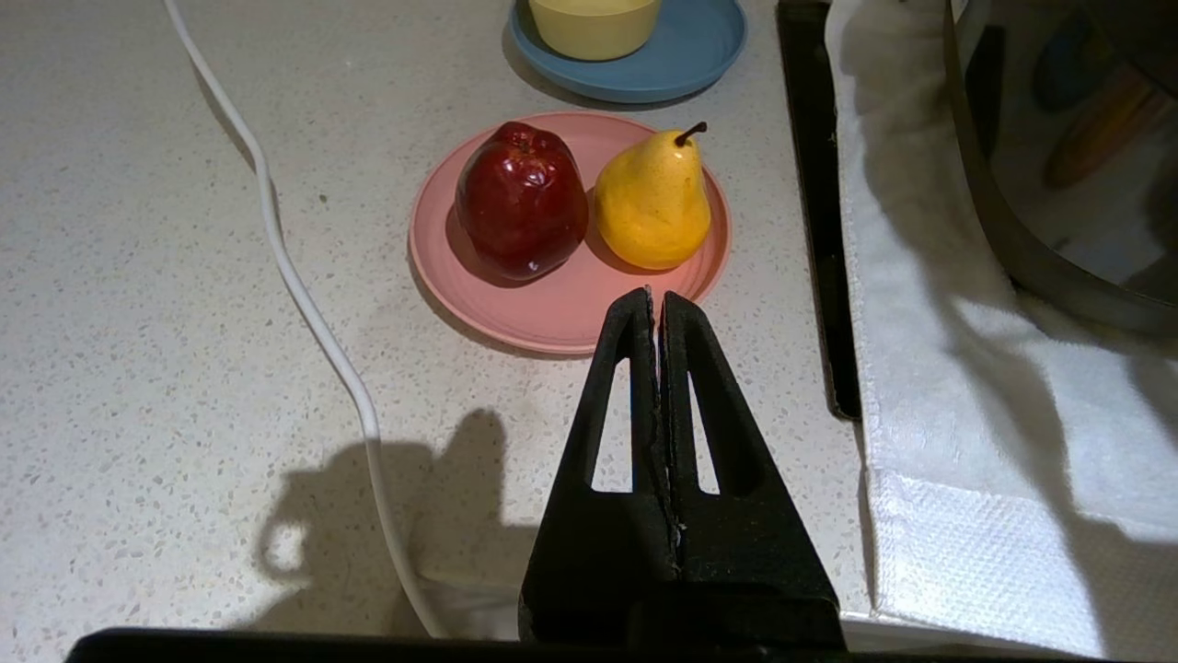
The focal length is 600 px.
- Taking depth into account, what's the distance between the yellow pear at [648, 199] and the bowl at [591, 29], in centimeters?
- 21.2 centimeters
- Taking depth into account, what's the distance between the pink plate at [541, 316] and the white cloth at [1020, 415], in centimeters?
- 27.6 centimeters
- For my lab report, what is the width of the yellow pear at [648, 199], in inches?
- 2.5 inches wide.
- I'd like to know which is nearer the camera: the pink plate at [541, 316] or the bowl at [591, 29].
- Closer: the pink plate
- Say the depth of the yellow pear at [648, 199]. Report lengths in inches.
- It's 13.2 inches away.
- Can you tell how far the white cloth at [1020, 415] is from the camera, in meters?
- It's roughly 0.333 meters from the lens.
